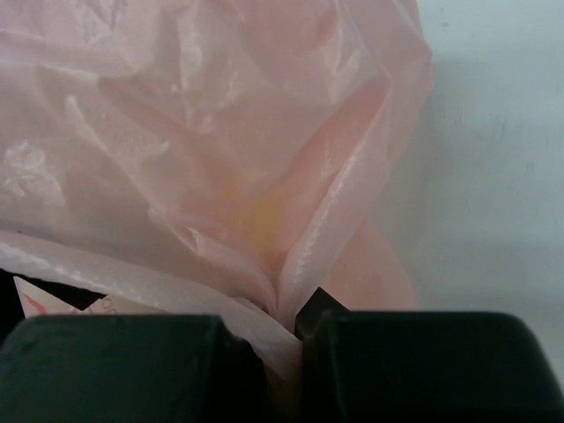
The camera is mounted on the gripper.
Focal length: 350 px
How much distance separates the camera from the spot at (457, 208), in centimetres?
Depth: 20.0 cm.

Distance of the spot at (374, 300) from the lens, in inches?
Close to 8.2 in.

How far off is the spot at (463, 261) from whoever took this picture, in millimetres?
It's roughly 195 mm from the lens.

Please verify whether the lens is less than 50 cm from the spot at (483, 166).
Yes

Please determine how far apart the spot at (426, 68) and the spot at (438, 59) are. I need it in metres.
Around 0.009 m, point to point.

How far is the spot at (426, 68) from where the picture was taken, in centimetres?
Estimated at 21.9 cm.

